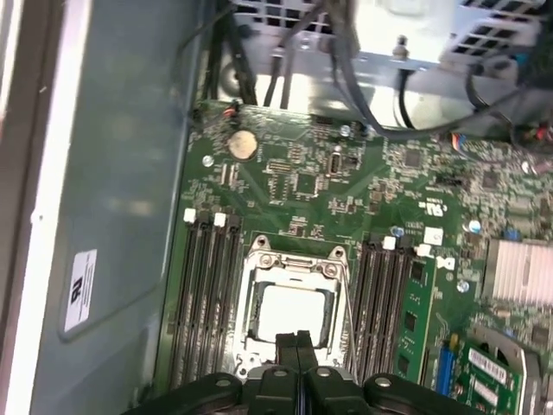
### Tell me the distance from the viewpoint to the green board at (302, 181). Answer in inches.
9.7 inches

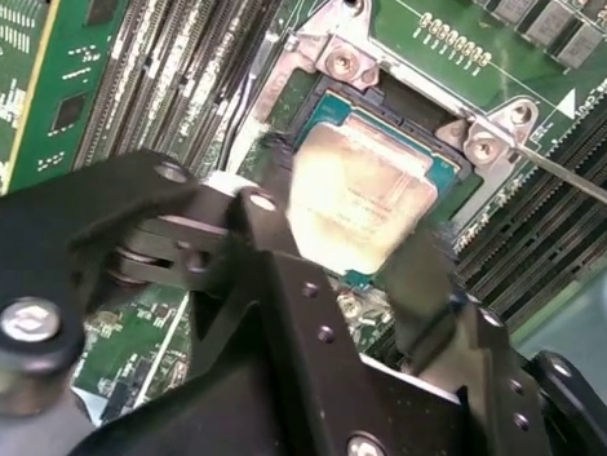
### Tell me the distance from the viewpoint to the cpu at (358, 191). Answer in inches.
5.9 inches

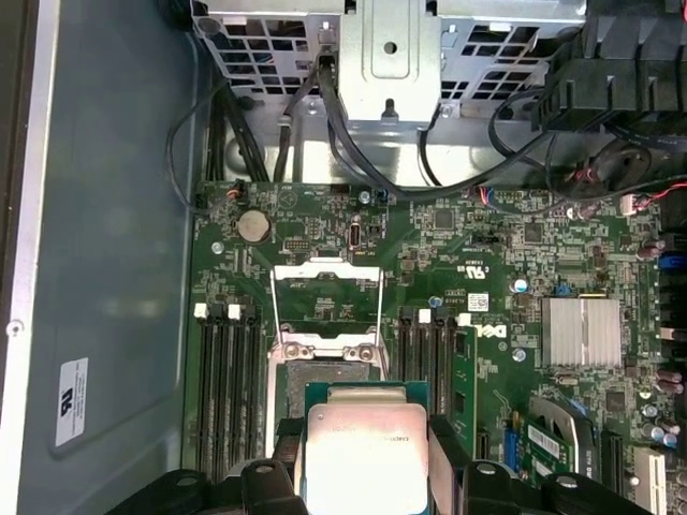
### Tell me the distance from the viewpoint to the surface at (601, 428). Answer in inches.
10.4 inches

